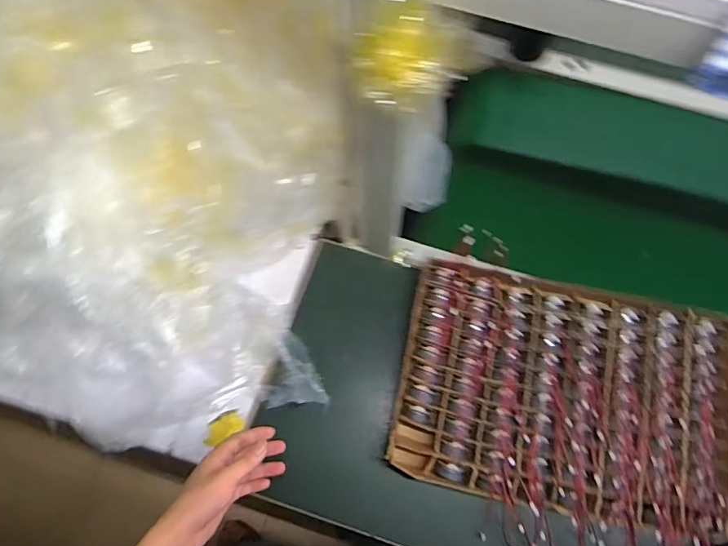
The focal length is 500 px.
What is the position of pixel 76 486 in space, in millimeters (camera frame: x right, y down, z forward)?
(-877, 652, 1504)

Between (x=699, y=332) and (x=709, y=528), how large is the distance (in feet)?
0.86

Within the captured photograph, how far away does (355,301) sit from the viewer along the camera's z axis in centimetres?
87.2

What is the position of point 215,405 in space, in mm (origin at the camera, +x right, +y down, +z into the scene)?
(-214, 191, 712)

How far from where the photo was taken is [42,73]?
2.258 feet

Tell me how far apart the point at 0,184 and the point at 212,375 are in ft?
1.16

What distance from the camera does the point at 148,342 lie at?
2.189 ft

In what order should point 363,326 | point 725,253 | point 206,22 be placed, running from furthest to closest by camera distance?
point 725,253 > point 363,326 > point 206,22

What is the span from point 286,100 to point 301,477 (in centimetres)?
65.0

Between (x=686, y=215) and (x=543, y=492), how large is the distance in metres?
1.10

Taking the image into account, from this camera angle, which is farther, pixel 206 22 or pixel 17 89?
pixel 206 22

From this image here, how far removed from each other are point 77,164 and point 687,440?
86.9 cm

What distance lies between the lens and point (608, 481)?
2.119ft

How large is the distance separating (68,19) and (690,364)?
3.259 ft

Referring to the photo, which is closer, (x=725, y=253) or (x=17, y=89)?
(x=17, y=89)

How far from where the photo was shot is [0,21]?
0.67m

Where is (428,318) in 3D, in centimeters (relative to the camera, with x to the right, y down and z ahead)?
(9.5, 6.8, 72.8)

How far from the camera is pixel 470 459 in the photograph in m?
0.66

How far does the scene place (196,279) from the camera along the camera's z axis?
2.210ft

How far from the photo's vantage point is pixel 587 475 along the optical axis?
65.0cm

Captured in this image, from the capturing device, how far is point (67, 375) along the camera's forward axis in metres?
0.70

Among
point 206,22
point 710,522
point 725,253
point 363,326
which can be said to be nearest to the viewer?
point 710,522

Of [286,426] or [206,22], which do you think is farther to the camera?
[286,426]
